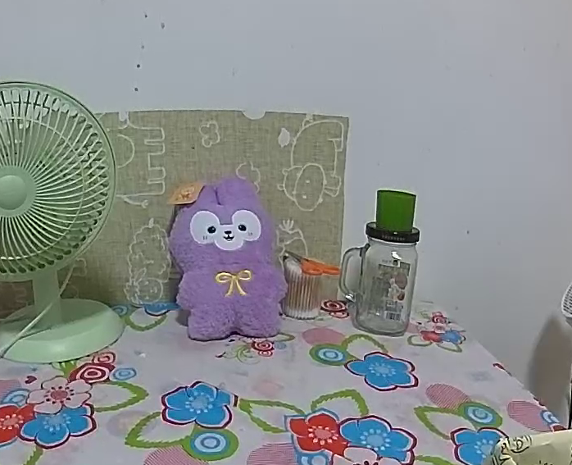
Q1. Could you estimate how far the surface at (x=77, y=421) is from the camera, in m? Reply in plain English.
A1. Relative to the camera, the surface at (x=77, y=421) sits at a depth of 0.414 meters.

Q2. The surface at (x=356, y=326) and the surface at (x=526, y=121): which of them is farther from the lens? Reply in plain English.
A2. Depth comparison of the surface at (x=356, y=326) and the surface at (x=526, y=121): the farther is the surface at (x=526, y=121).

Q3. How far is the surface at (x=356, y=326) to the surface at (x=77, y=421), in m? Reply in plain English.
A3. The estimated distance from the surface at (x=77, y=421) to the surface at (x=356, y=326) is 0.390 meters.

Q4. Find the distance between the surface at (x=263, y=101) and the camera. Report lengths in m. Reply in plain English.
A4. The surface at (x=263, y=101) sits 0.707 meters from the camera.

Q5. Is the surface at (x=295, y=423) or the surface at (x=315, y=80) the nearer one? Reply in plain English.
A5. In the depth comparison of the surface at (x=295, y=423) and the surface at (x=315, y=80), the closer one is the surface at (x=295, y=423).

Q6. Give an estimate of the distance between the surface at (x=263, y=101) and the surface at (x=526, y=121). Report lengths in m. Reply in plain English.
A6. The distance separating the surface at (x=263, y=101) and the surface at (x=526, y=121) is roughly 0.455 meters.

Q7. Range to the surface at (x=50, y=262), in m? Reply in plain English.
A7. The distance between the camera and the surface at (x=50, y=262) comes out to 0.499 meters.

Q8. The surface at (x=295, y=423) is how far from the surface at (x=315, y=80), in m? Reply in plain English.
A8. The direct distance between the surface at (x=315, y=80) and the surface at (x=295, y=423) works out to 0.485 meters.

